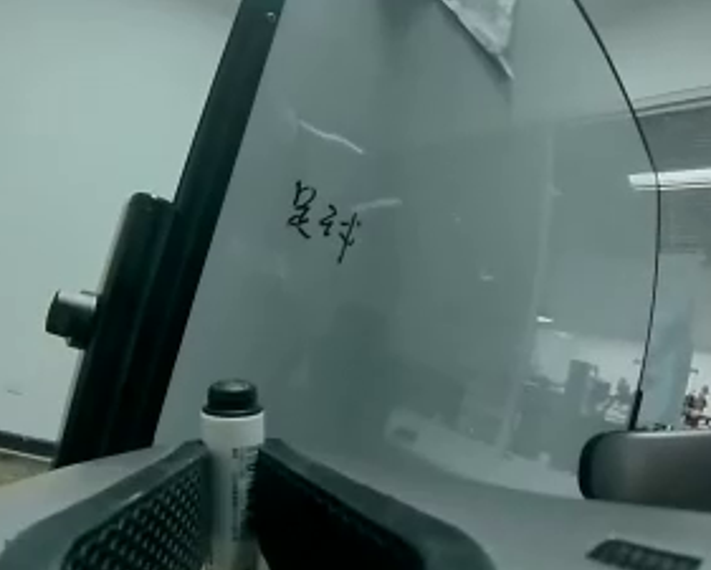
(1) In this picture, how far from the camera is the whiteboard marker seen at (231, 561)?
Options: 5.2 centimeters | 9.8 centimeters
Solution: 9.8 centimeters
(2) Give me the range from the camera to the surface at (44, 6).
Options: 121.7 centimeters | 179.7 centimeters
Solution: 121.7 centimeters
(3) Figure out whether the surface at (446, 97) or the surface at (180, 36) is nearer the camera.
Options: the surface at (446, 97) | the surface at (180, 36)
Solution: the surface at (446, 97)
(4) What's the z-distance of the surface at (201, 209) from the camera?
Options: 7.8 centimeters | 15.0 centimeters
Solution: 15.0 centimeters
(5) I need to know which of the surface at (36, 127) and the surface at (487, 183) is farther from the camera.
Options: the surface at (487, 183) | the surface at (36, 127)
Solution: the surface at (36, 127)
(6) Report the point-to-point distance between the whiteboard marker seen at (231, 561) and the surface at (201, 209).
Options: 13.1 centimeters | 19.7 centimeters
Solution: 13.1 centimeters
